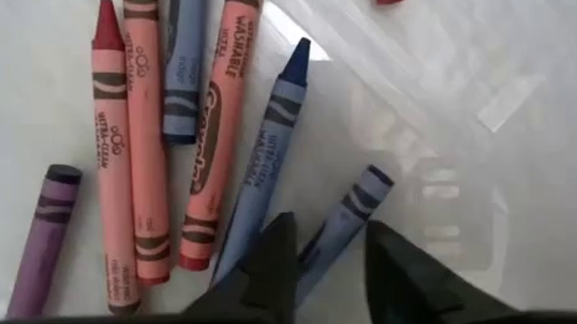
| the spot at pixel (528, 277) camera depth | 10 centimetres |
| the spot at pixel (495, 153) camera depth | 10 centimetres |
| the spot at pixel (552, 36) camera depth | 10 centimetres |
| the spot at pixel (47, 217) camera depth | 10 centimetres |
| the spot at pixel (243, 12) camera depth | 9 centimetres |
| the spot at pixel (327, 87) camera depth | 10 centimetres |
